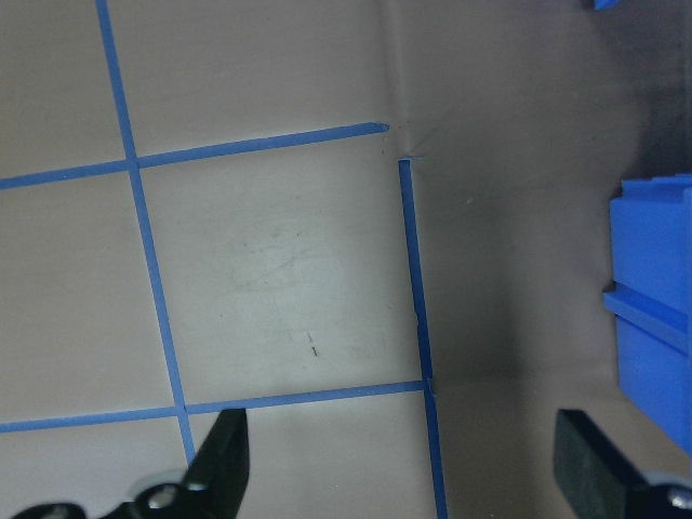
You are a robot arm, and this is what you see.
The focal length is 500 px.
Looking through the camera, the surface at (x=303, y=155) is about 17.3 inches away.
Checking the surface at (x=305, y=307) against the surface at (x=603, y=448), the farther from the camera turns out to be the surface at (x=305, y=307).
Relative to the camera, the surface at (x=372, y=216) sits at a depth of 17.5 inches.
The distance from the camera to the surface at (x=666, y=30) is 15.9 inches.
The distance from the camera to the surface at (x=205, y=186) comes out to 17.7 inches.
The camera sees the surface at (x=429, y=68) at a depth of 16.6 inches.
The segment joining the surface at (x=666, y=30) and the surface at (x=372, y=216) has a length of 11.1 inches.
